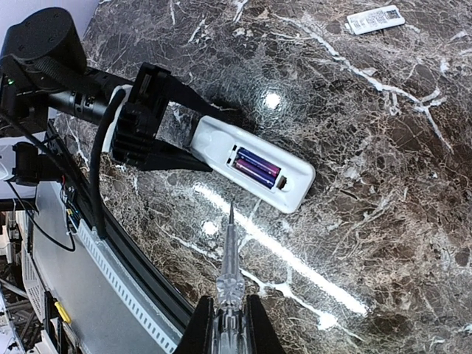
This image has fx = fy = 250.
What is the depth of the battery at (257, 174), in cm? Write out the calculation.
Actual span ≈ 4.4 cm
Endpoints: (234, 161), (274, 184)
Apparent span = sqrt((274 - 234)^2 + (184 - 161)^2) = 46 px
Depth = focal length * actual span / apparent span = 250 * 4.4 / 46 = 23.9 cm
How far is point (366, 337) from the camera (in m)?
0.190
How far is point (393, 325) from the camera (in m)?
0.177
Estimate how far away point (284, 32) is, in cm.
23.7
